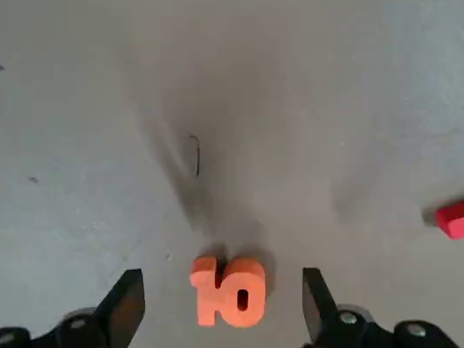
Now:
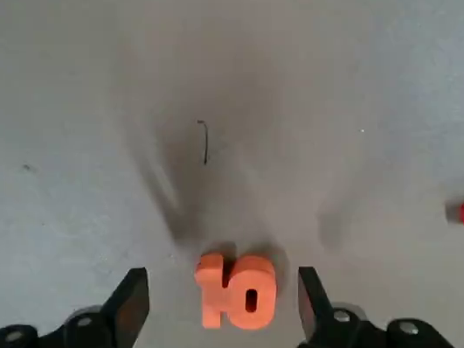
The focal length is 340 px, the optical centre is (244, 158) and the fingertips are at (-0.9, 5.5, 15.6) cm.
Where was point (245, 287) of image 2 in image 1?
[237, 288]
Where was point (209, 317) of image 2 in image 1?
[204, 316]
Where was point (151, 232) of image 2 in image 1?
[150, 236]
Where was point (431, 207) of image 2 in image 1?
[408, 212]
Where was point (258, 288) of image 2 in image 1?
[248, 288]
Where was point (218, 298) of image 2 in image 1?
[212, 298]
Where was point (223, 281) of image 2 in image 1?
[216, 282]
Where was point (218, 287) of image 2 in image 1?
[212, 287]
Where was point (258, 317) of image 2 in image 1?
[249, 316]
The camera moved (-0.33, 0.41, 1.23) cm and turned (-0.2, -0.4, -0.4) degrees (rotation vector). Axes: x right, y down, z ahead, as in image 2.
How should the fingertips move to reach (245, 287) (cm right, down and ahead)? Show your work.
Match in image 1: (237, 288)
Lens distortion: small
With the camera's turn undone = (237, 288) rotated by (0.2, 0.4, 0.4) degrees = (238, 287)
Disparity in x = 238 - 245 = -7 px, too small to triangulate
Depth by eye: about 16.3 cm
Right of the camera = (x - centre x) * depth / focal length = (245 - 244) * 16.3 / 340 = 0.0 cm
Down from the camera = (y - centre y) * depth / focal length = (287 - 158) * 16.3 / 340 = 6.2 cm
Offset = (right, down, depth) - fingertips = (0.0, 6.2, 16.3) - (-0.9, 5.5, 15.6) = (0.9, 0.7, 0.7) cm
Between the fingers? maybe
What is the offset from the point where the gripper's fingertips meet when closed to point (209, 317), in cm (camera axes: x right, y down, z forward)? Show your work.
Match in image 1: (204, 316)
Lens distortion: small
With the camera's turn undone = (204, 316) rotated by (0.2, 0.4, 0.4) degrees = (205, 314)
Disparity in x = 205 - 209 = -4 px, too small to triangulate
Depth by eye: about 17.1 cm
Right of the camera = (x - centre x) * depth / focal length = (209 - 244) * 17.1 / 340 = -1.8 cm
Down from the camera = (y - centre y) * depth / focal length = (317 - 158) * 17.1 / 340 = 8.0 cm
Offset = (right, down, depth) - fingertips = (-1.8, 8.0, 17.1) - (-0.9, 5.5, 15.6) = (-0.9, 2.5, 1.5) cm
Between the fingers? no
